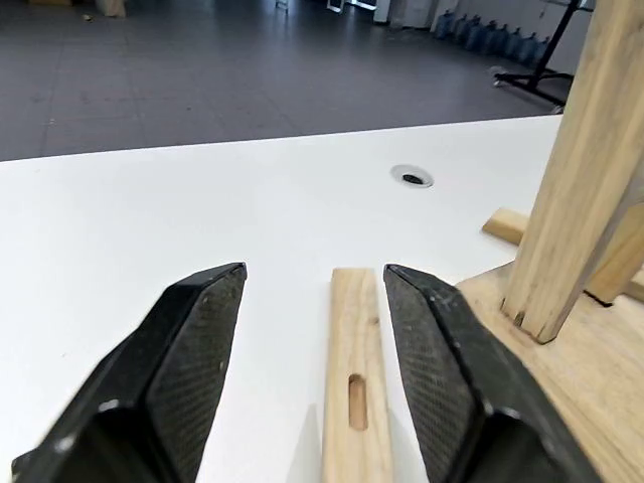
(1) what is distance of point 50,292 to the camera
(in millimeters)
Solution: about 226 millimeters
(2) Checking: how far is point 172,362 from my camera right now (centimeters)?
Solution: about 5.7 centimeters
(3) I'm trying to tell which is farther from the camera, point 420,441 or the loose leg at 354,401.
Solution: the loose leg at 354,401
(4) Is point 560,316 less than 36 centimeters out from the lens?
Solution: yes
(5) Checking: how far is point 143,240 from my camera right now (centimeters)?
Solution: about 27.2 centimeters
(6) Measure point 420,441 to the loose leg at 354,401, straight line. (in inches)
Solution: about 4.4 inches
